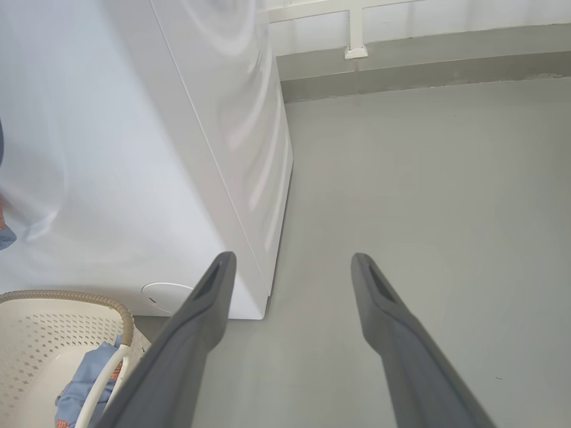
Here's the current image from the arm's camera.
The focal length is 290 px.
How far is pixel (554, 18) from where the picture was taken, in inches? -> 38.6 inches
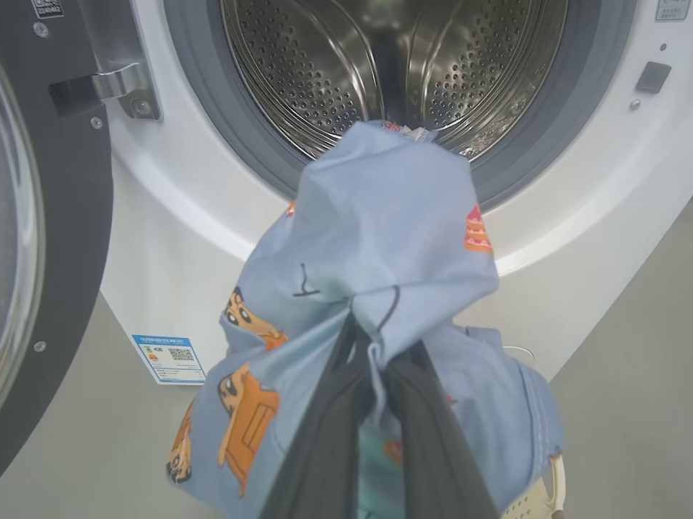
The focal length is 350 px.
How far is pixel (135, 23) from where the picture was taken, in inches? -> 10.4 inches
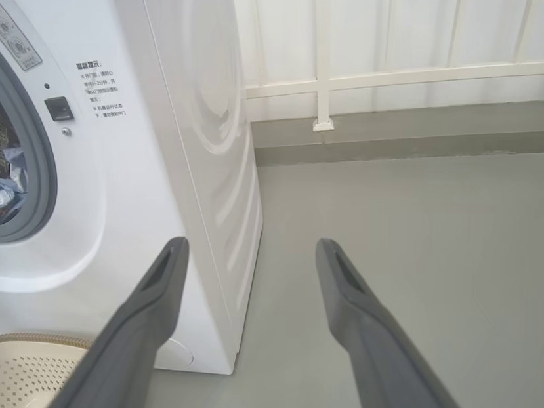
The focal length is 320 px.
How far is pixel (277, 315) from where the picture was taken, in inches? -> 25.4 inches
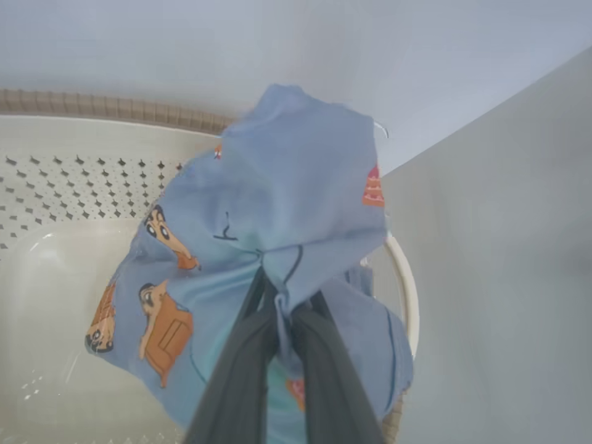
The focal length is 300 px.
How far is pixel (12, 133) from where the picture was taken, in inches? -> 6.4 inches
